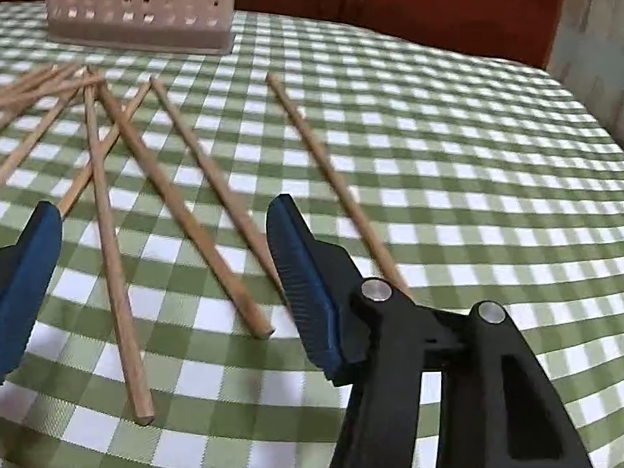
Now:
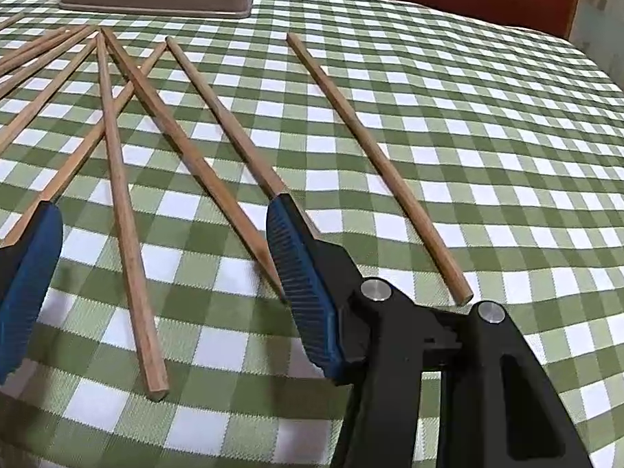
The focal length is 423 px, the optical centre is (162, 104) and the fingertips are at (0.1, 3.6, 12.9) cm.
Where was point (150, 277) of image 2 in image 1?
[136, 315]
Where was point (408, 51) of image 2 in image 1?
[384, 90]
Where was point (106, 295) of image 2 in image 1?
[96, 332]
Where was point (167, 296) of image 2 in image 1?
[152, 333]
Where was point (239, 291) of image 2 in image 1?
[217, 328]
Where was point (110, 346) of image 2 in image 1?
[101, 377]
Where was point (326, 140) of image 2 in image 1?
[300, 184]
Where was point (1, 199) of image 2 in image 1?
out of view
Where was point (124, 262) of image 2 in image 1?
[112, 301]
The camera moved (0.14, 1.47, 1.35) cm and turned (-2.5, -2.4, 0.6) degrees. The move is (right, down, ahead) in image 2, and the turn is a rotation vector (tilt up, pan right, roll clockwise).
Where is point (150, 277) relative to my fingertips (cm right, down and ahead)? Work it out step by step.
Same point in image 1: (136, 315)
Lens distortion: too large to triangulate
Depth by eye ~ 13.8 cm
Right of the camera ~ -0.4 cm
Down from the camera ~ 6.0 cm
Offset = (right, down, depth) - fingertips = (-0.4, 6.0, 13.8) - (0.1, 3.6, 12.9) = (-0.5, 2.4, 0.9) cm
Between the fingers? no
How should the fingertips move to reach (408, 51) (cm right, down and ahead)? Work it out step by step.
Same point in image 1: (384, 90)
Lens distortion: too large to triangulate
Depth by eye ~ 29.5 cm
Right of the camera ~ 19.7 cm
Down from the camera ~ -4.2 cm
Offset = (right, down, depth) - fingertips = (19.7, -4.2, 29.5) - (0.1, 3.6, 12.9) = (19.6, -7.8, 16.6) cm
Between the fingers? no
